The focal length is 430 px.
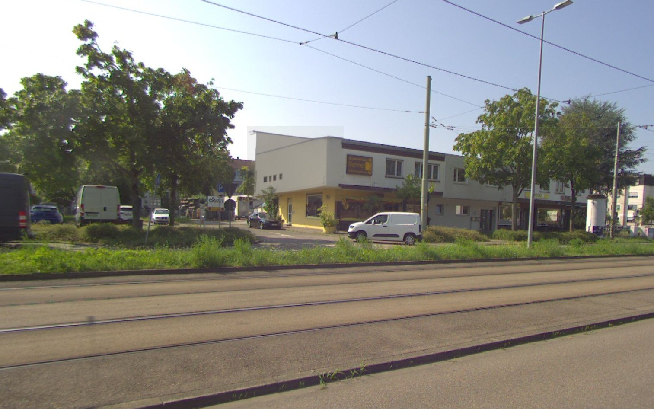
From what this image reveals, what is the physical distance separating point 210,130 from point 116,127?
165 inches

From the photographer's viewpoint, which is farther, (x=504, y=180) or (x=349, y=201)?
(x=349, y=201)

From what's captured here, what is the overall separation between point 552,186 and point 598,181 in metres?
19.9

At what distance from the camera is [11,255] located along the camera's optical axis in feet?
28.6

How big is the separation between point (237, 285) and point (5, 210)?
11290 millimetres

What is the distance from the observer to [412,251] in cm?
1395

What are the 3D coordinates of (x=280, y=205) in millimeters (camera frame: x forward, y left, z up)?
(44147, 4784, -143)

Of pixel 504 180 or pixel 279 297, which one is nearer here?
pixel 279 297

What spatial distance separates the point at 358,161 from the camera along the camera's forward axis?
33.6m

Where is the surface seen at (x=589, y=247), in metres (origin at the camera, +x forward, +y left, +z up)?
(19.86, -12.32, -1.96)

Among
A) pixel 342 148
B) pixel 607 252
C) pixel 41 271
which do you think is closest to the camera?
pixel 41 271

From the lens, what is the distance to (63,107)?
16501mm

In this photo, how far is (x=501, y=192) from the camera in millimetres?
42764

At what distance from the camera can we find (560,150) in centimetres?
2876

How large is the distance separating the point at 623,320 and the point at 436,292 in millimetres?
3021

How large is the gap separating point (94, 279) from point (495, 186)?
132 ft

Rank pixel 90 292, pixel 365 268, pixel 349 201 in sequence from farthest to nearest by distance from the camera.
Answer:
1. pixel 349 201
2. pixel 365 268
3. pixel 90 292

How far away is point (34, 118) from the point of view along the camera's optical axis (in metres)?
17.9

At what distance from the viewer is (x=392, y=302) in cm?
715

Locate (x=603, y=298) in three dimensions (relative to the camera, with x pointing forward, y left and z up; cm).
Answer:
(823, -541, -177)

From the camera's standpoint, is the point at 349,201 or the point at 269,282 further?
the point at 349,201

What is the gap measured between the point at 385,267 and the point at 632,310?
5842 millimetres

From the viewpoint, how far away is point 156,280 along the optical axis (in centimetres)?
827
